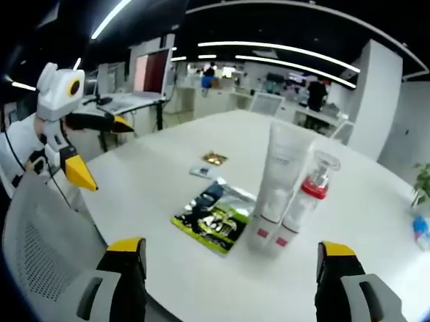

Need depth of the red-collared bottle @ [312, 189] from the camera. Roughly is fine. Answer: Approx. 6 in
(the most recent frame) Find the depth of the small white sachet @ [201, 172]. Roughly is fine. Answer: Approx. 16 in
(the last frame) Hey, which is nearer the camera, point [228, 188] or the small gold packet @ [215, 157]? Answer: Point [228, 188]
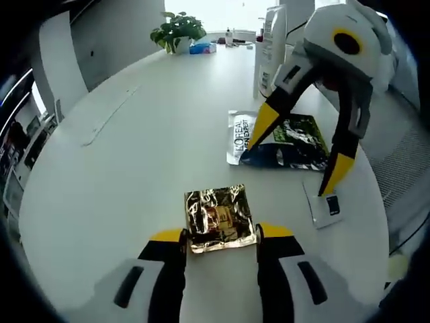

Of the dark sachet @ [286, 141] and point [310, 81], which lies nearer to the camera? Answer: Point [310, 81]
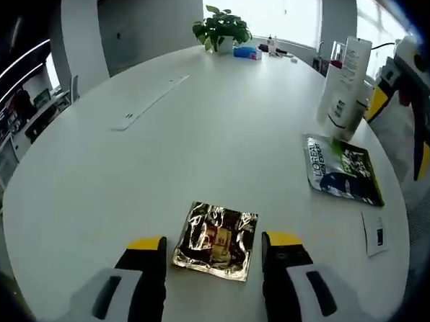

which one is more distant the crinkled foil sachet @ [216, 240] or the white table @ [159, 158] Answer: The white table
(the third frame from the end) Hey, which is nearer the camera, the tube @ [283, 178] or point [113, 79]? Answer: The tube @ [283, 178]
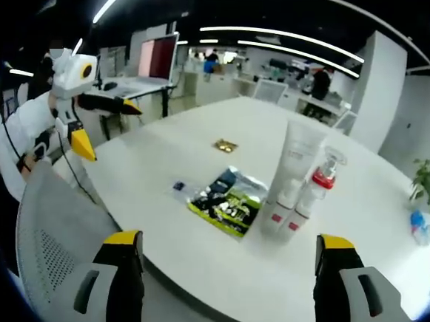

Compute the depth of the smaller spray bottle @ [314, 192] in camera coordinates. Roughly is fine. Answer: Approx. 7 in
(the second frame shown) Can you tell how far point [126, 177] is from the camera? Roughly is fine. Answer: Approx. 6 in
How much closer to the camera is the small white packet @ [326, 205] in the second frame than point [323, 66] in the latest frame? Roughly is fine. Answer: 113 in
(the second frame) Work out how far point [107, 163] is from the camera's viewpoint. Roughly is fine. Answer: Approx. 7 in
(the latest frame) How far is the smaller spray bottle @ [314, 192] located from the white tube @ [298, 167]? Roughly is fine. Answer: Approx. 2 in
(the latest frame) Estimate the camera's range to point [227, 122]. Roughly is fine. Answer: Approx. 26 in
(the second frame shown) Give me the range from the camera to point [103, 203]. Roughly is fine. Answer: Approx. 5 in
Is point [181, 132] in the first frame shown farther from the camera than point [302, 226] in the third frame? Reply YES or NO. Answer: YES
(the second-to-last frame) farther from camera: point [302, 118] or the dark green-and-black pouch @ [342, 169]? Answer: Point [302, 118]
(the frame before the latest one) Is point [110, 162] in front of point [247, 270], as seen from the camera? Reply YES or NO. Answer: NO
